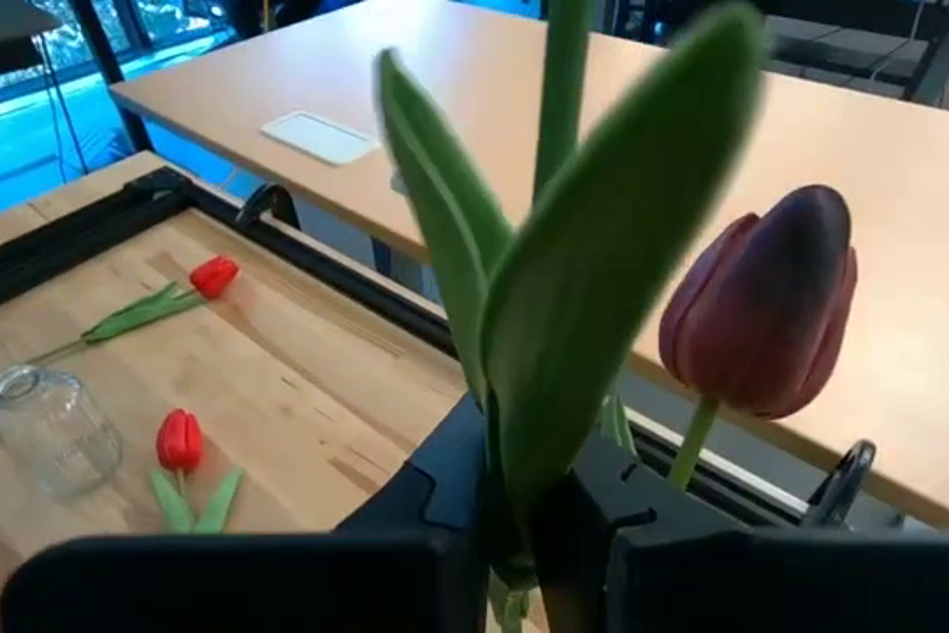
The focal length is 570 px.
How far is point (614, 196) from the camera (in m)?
0.06
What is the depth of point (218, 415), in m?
0.47
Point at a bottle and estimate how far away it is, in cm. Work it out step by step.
Location: (50, 428)
Endpoints: (0, 372), (106, 479)
Apparent size = √((106 - 0)² + (479 - 372)²) = 151 px
Real size ≈ 10.4 cm
Depth = focal length × real size / apparent size = 570 × 10.4 / 151 = 39.3 cm
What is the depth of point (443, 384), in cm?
48.7
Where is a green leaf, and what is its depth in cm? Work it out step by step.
Location: (628, 199)
Endpoints: (535, 209), (664, 278)
Apparent size = √((664 - 535)² + (278 - 209)²) = 146 px
Real size ≈ 1.6 cm
Depth = focal length × real size / apparent size = 570 × 1.6 / 146 = 6.2 cm
